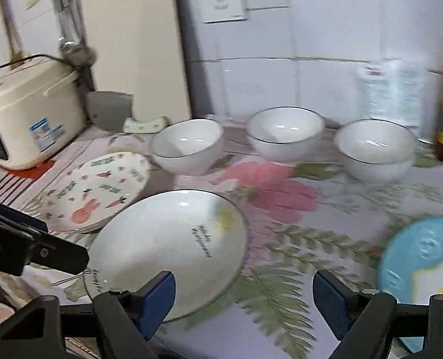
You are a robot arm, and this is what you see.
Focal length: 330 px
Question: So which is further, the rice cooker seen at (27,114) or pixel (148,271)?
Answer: Probably the rice cooker seen at (27,114).

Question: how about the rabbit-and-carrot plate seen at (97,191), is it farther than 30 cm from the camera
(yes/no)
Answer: yes

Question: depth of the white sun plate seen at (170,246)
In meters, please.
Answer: 0.411 m from the camera.

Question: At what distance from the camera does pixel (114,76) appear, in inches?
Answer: Roughly 27.4 in from the viewpoint.

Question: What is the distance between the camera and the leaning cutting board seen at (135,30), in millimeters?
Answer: I'd estimate 610 mm.

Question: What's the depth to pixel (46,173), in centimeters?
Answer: That's 65.8 cm.

